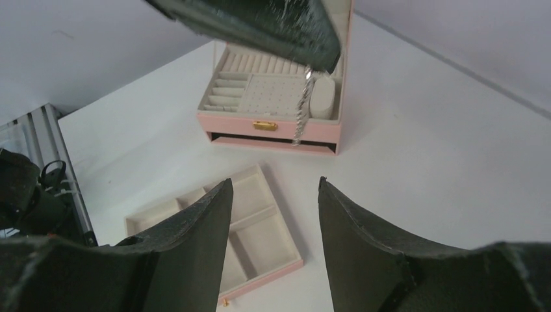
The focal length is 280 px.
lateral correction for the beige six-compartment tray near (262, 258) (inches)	0.8 to the left
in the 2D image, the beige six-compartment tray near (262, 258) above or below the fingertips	below
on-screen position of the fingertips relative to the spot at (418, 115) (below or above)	below
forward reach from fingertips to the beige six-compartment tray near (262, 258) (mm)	52
